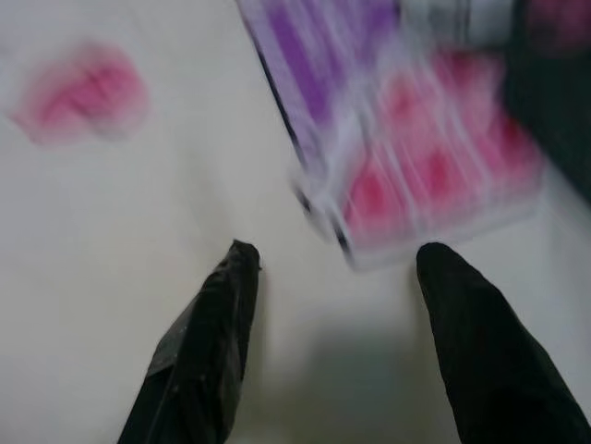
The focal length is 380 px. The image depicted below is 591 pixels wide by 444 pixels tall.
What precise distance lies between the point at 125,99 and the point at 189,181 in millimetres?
52

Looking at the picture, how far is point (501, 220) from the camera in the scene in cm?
11.4

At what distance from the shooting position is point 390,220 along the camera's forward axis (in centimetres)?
11.7

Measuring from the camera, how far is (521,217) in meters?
0.113

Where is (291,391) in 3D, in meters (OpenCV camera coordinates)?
(-0.002, 0.050, 0.110)

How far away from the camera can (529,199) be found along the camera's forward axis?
113 mm

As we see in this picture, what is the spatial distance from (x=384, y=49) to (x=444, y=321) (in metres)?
0.097

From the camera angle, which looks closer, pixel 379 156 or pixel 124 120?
pixel 379 156

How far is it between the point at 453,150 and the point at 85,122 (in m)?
0.146

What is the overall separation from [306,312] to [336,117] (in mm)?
66

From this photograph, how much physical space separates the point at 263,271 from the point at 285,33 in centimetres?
9.3

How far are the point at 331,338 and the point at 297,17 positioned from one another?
121 mm

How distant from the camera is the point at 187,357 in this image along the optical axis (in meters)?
0.065

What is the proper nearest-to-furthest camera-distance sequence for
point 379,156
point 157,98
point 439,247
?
point 439,247, point 379,156, point 157,98

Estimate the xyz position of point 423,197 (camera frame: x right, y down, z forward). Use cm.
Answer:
(4.0, -0.7, 11.8)

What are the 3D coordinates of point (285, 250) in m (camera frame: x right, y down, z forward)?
(-0.004, 0.009, 0.121)

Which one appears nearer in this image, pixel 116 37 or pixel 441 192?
pixel 441 192

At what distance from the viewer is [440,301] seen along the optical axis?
87 mm

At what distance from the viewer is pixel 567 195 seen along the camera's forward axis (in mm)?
112

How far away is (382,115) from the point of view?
126 mm

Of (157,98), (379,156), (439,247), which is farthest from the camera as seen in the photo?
(157,98)

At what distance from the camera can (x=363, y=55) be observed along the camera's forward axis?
0.440 ft

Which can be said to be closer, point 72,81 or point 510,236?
point 510,236
